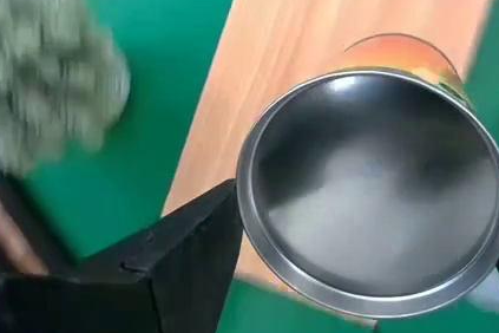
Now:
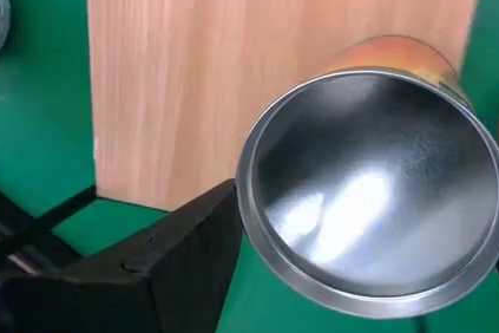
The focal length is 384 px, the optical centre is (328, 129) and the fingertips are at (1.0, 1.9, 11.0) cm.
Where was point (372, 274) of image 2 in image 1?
[370, 273]
